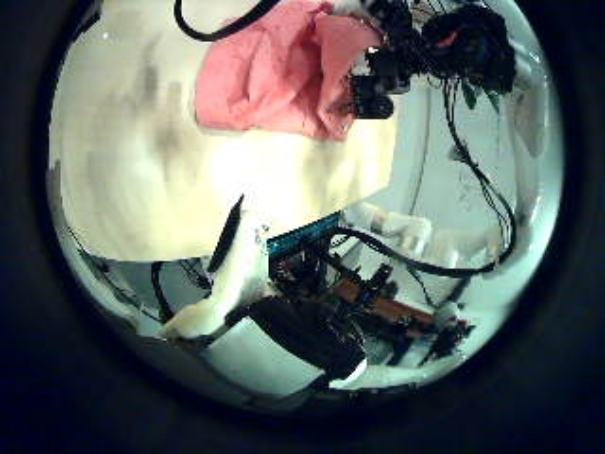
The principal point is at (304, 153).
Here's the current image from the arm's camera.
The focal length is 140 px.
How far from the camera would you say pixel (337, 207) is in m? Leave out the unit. 0.410
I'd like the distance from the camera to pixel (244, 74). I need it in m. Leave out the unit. 0.169
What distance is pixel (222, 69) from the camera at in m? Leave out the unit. 0.151
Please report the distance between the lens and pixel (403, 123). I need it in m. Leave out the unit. 1.035
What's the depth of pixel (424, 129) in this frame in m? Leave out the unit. 0.912
